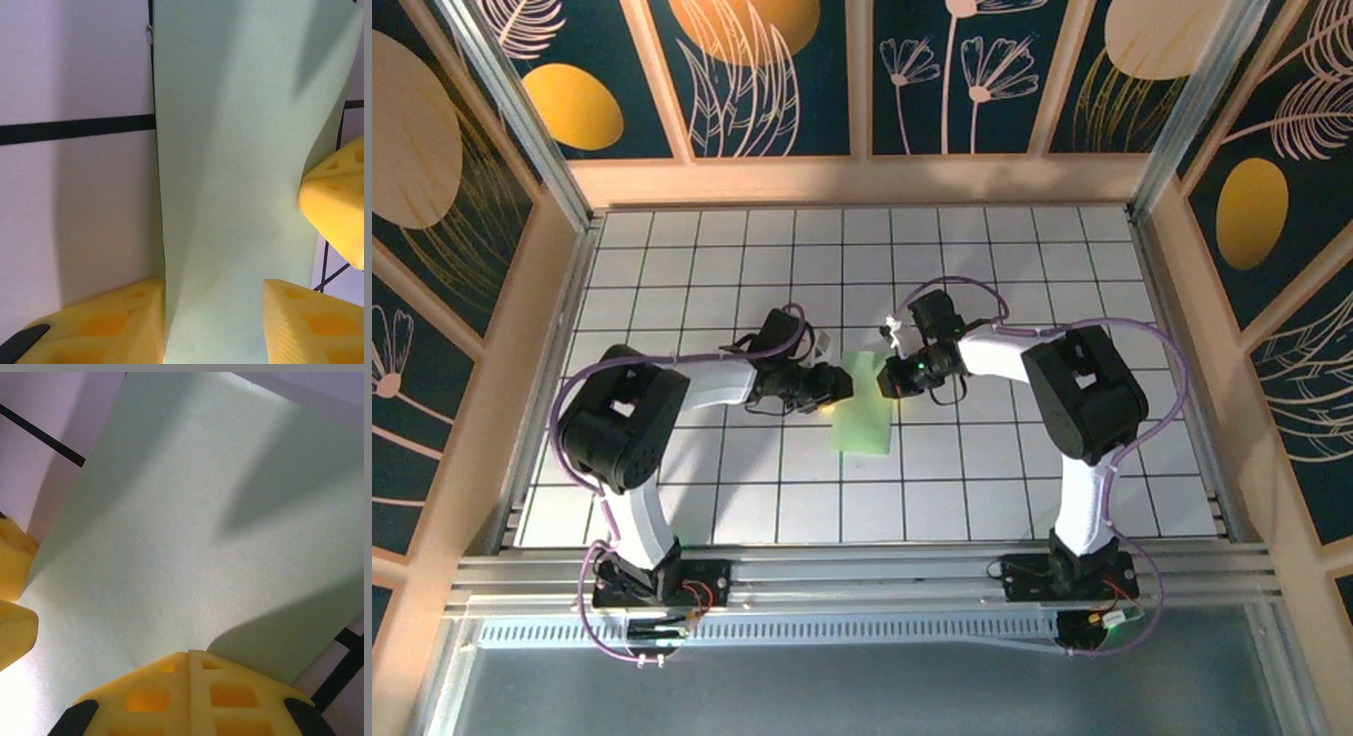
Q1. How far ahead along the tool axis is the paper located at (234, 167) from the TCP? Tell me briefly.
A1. About 2.6 cm, forward only.

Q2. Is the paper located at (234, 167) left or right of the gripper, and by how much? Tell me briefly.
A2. Just about 0.7 cm right.

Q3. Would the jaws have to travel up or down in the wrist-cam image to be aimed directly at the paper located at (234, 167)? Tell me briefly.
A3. Up in the wrist-cam view.

